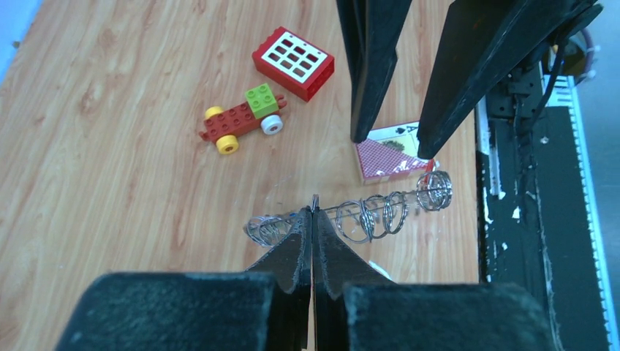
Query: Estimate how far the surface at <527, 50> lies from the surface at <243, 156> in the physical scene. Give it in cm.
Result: The segment joining the surface at <243, 156> and the surface at <527, 50> has a length of 35.5 cm.
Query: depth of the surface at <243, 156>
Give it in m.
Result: Seen from the camera, the surface at <243, 156> lies at a depth of 0.421 m.
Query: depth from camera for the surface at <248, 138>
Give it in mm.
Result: Seen from the camera, the surface at <248, 138> lies at a depth of 429 mm.
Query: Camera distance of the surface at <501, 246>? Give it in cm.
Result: From the viewpoint of this photo, the surface at <501, 246> is 36.6 cm away.
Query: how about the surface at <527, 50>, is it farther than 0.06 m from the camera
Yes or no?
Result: Yes
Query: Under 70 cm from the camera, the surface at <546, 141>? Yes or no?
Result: Yes
